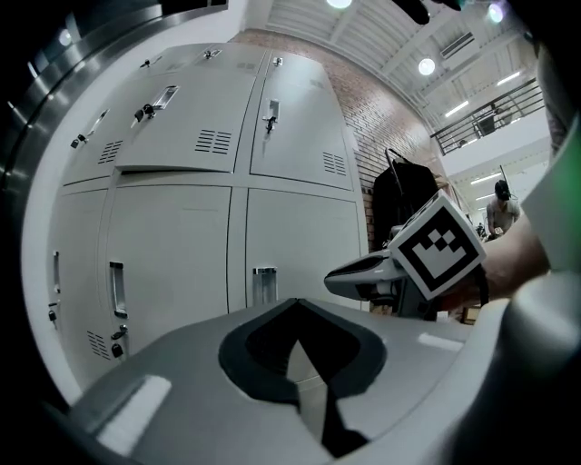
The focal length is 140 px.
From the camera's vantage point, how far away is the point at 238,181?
0.811 ft

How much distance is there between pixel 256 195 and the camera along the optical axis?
25.5 centimetres

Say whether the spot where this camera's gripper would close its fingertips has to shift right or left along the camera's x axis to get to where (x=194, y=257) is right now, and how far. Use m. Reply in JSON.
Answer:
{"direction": "left", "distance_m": 0.171}

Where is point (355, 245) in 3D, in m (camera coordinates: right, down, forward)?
(0.154, 0.034, 0.313)

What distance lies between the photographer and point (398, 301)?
115 mm

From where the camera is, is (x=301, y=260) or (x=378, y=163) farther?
(x=378, y=163)

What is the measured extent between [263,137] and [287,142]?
0.188 feet

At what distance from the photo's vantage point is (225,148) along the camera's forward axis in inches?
9.63

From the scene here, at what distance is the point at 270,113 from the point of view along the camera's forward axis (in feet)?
0.971

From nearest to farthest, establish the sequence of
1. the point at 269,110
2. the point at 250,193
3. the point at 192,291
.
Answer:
the point at 192,291, the point at 250,193, the point at 269,110

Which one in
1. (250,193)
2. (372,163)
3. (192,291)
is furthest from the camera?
(372,163)

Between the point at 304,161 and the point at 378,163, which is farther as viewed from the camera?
the point at 378,163

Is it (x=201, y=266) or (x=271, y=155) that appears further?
(x=271, y=155)

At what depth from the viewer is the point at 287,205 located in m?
0.272

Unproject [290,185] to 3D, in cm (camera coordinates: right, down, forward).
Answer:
(-0.1, -9.7, 28.2)

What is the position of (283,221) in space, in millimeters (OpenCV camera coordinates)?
(-15, -20, 264)

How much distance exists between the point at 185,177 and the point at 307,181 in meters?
0.252

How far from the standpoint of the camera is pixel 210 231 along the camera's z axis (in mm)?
218

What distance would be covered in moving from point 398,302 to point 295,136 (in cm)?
38.7

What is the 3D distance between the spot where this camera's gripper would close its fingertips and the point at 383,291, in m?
0.101

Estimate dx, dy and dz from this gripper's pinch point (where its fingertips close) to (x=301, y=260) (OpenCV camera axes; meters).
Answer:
(0.012, 0.002, 0.153)

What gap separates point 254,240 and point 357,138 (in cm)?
133.0

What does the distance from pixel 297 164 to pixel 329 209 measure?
0.127 meters

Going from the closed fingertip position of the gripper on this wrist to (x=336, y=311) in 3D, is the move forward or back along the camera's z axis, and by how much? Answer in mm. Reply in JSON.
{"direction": "back", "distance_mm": 30}

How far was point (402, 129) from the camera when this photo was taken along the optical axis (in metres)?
1.526

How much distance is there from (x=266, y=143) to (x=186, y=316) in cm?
38.2

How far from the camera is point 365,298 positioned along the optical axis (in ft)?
0.496
